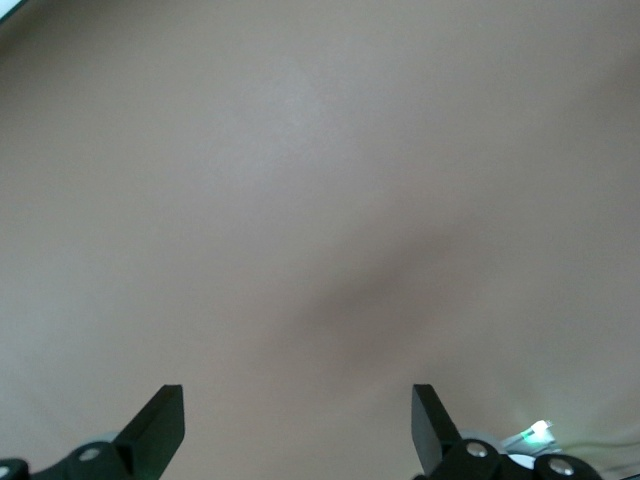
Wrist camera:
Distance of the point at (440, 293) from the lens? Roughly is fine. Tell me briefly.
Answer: The camera depth at the point at (440, 293) is 561 mm.
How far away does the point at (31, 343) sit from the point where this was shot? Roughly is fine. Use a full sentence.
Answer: The range from the camera to the point at (31, 343) is 586 mm.
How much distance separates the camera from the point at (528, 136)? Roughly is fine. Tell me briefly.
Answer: The point at (528, 136) is at a depth of 519 mm.
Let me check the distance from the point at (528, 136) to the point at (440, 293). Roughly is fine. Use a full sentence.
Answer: The Euclidean distance from the point at (528, 136) to the point at (440, 293) measures 245 mm.
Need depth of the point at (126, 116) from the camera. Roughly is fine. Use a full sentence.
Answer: The z-distance from the camera to the point at (126, 116) is 522 mm.
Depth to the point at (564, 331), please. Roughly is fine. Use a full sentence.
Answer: As far as I can tell, the point at (564, 331) is 568 mm from the camera.
